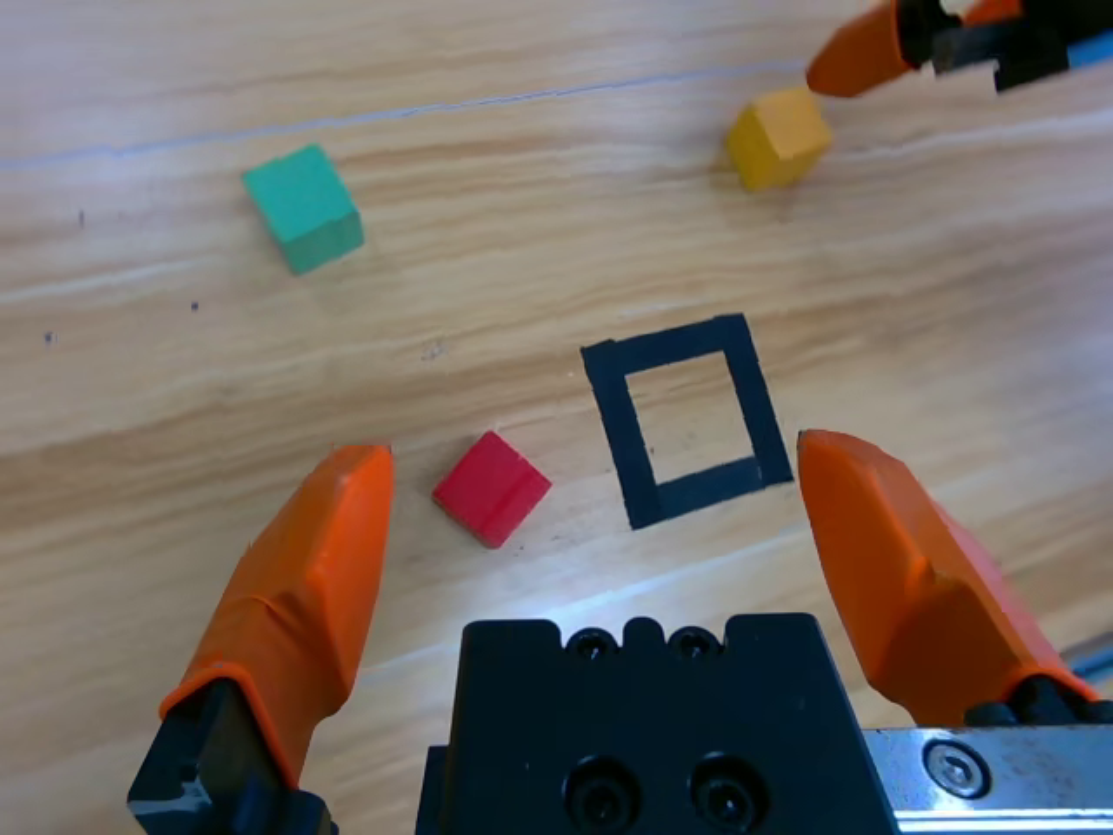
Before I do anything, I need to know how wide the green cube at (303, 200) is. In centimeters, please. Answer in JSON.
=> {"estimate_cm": 4.1}
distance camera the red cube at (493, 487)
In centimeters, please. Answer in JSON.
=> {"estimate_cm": 31.6}
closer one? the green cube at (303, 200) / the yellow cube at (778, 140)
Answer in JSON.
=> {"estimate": "green cube"}
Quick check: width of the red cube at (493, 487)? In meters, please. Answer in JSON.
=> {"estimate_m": 0.039}
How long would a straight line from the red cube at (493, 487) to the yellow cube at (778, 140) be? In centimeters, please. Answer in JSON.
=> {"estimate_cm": 25.2}
